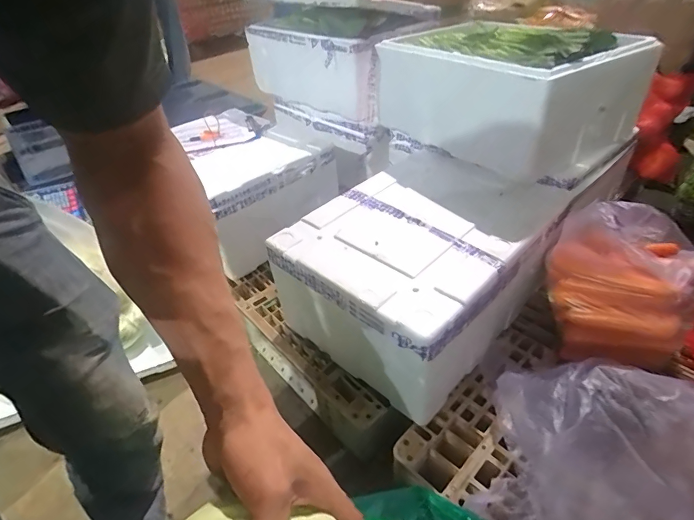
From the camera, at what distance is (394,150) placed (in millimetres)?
1200

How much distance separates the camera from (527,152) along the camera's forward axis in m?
0.86

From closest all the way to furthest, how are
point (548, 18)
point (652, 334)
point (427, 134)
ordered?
point (652, 334)
point (427, 134)
point (548, 18)

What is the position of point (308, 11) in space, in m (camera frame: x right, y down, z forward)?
(-0.116, -0.746, 1.223)

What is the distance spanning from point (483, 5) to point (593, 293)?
5.752 ft

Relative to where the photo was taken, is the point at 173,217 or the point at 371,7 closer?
the point at 173,217

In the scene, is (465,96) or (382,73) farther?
(382,73)

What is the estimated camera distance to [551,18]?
1.75 meters

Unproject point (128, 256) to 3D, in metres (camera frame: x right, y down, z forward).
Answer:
(-0.178, -0.003, 0.332)

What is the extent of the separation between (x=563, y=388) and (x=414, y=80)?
2.689 feet

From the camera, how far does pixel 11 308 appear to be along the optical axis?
43.4 centimetres

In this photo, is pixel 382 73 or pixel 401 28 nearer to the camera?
pixel 382 73

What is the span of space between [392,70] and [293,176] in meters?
0.40

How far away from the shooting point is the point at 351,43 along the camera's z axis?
3.772 feet

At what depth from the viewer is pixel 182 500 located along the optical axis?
0.85m

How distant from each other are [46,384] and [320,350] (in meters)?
0.56

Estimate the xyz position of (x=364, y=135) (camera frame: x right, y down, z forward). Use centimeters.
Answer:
(5.5, -38.5, 126.0)

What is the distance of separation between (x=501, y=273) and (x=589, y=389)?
0.22m

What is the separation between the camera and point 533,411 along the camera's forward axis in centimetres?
66.9

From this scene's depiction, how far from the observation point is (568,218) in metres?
0.80

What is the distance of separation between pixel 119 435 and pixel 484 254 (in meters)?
0.64

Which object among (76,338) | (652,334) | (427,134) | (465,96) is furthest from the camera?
(427,134)

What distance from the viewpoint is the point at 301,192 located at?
1137 mm
